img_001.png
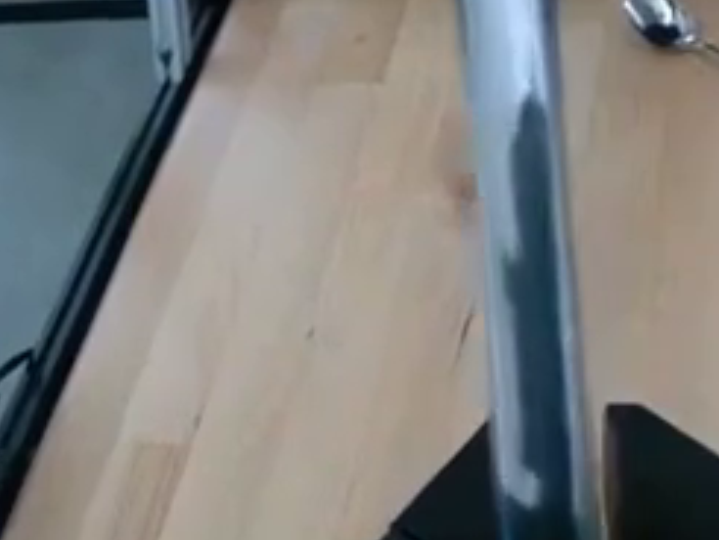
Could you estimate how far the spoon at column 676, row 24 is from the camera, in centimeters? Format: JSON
{"answer_cm": 56.5}
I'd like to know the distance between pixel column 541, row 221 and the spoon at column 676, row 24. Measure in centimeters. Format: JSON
{"answer_cm": 54.6}
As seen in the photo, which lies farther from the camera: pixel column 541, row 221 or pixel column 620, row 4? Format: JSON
{"answer": "pixel column 620, row 4"}
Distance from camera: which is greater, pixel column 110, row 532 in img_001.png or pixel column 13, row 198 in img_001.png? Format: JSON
{"answer": "pixel column 13, row 198 in img_001.png"}
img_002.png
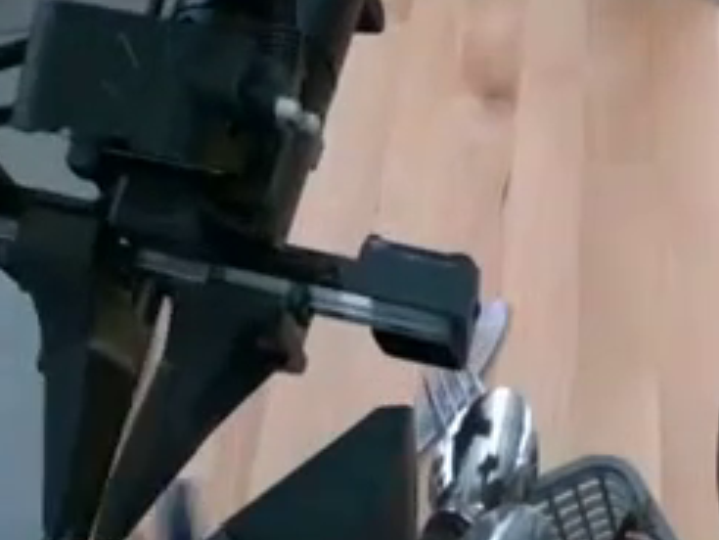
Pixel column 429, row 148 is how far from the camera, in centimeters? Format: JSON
{"answer_cm": 67.5}
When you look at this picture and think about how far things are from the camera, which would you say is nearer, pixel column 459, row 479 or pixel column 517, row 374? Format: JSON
{"answer": "pixel column 459, row 479"}
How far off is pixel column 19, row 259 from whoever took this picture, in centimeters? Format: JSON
{"answer_cm": 27.2}
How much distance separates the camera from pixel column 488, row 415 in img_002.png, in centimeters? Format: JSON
{"answer_cm": 36.5}
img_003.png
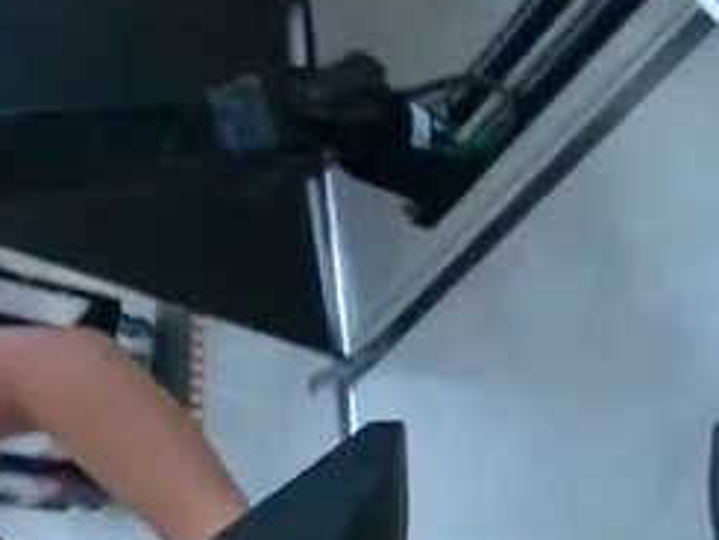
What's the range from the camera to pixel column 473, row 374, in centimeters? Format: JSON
{"answer_cm": 208.8}
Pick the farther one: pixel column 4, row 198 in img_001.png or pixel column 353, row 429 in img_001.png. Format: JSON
{"answer": "pixel column 4, row 198 in img_001.png"}
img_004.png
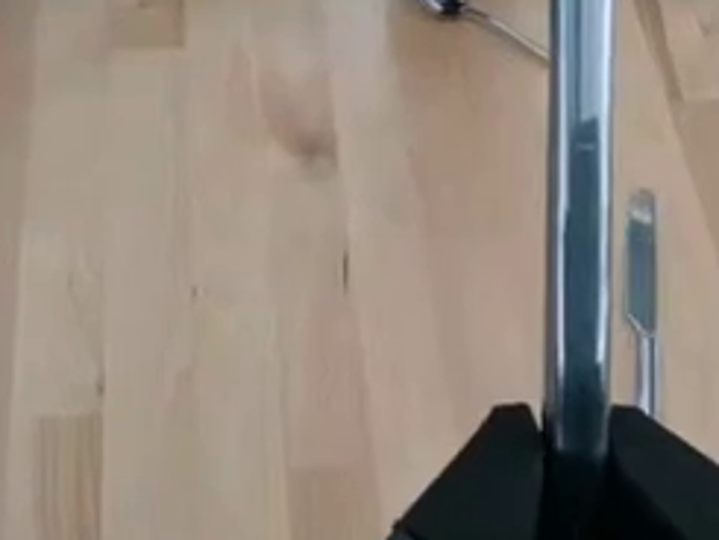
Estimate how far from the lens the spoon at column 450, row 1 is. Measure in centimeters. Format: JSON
{"answer_cm": 68.0}
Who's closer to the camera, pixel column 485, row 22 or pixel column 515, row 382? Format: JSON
{"answer": "pixel column 515, row 382"}
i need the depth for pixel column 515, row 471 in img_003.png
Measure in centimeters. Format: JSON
{"answer_cm": 187.1}
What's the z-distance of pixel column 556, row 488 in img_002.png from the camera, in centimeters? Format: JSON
{"answer_cm": 36.9}
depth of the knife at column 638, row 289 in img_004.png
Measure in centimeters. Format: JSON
{"answer_cm": 57.9}
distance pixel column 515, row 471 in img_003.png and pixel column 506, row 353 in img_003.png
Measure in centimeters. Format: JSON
{"answer_cm": 26.0}
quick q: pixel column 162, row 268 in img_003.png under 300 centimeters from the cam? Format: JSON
{"answer": true}
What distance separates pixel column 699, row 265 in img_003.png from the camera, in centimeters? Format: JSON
{"answer_cm": 156.6}
